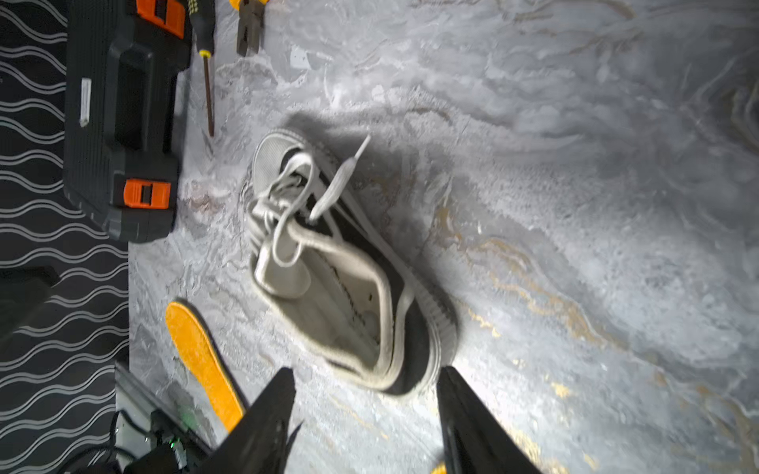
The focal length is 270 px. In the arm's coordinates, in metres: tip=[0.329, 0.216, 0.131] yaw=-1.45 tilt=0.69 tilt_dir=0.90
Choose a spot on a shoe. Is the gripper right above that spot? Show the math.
Shoe: at (333, 279)
Spot straight below the gripper: (440, 316)
Offset right in the picture ≈ -0.089 m
Offset up in the picture ≈ 0.015 m
Picture right, in the arm's axes = (cos(yaw), sin(yaw)) = (cos(-1.45), sin(-1.45)) = (0.121, -0.993)
Picture up, in the arm's axes = (-sin(yaw), cos(yaw)) = (0.993, 0.121)
Move = offset right × picture right + offset up × picture up = -0.089 × (0.121, -0.993) + 0.015 × (0.993, 0.121) = (0.004, 0.090) m
New position = tip + move = (0.329, 0.216) + (0.004, 0.090) = (0.333, 0.306) m
Length of the move = √(0.004² + 0.090²) = 0.090 m
Lined up (within 0.02 m)? 0.090 ≥ 0.02, so no
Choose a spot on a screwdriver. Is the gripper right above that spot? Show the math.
Screwdriver: at (199, 22)
Spot straight below the gripper: (440, 316)
Offset right in the picture ≈ -0.311 m
Offset up in the picture ≈ 0.301 m
Picture right, in the arm's axes = (cos(yaw), sin(yaw)) = (cos(-1.45), sin(-1.45)) = (0.121, -0.993)
Picture up, in the arm's axes = (-sin(yaw), cos(yaw)) = (0.993, 0.121)
Move = offset right × picture right + offset up × picture up = -0.311 × (0.121, -0.993) + 0.301 × (0.993, 0.121) = (0.261, 0.345) m
New position = tip + move = (0.329, 0.216) + (0.261, 0.345) = (0.590, 0.561) m
Length of the move = √(0.261² + 0.345²) = 0.433 m
Lined up (within 0.02 m)? 0.433 ≥ 0.02, so no
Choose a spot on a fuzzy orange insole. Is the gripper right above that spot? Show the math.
Fuzzy orange insole: at (193, 344)
Spot straight below the gripper: (440, 316)
Offset right in the picture ≈ -0.363 m
Offset up in the picture ≈ -0.102 m
Picture right, in the arm's axes = (cos(yaw), sin(yaw)) = (cos(-1.45), sin(-1.45)) = (0.121, -0.993)
Picture up, in the arm's axes = (-sin(yaw), cos(yaw)) = (0.993, 0.121)
Move = offset right × picture right + offset up × picture up = -0.363 × (0.121, -0.993) + (-0.102) × (0.993, 0.121) = (-0.145, 0.348) m
New position = tip + move = (0.329, 0.216) + (-0.145, 0.348) = (0.184, 0.564) m
Length of the move = √((-0.145)² + 0.348²) = 0.377 m
Lined up (within 0.02 m)? 0.377 ≥ 0.02, so no
